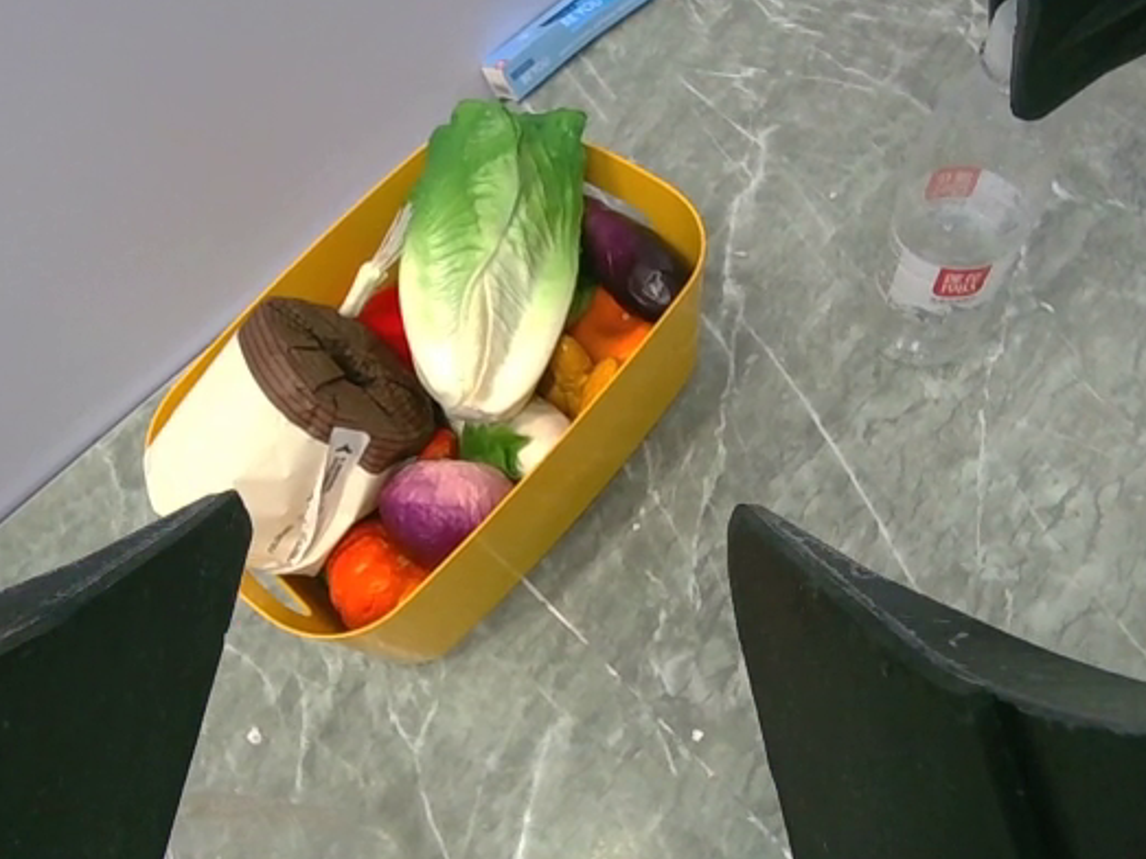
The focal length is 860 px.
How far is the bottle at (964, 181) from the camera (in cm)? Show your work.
Physical size ≈ 6.2 cm
Edges: (909, 160), (1042, 211)
Apparent size = √((1042 - 909)² + (211 - 160)²) = 142 px
Depth = focal length · physical size / apparent size = 860 · 6.2 / 142 = 37.5 cm
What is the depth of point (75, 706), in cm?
9.4
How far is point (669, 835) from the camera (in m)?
0.429
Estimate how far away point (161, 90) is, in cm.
53.6
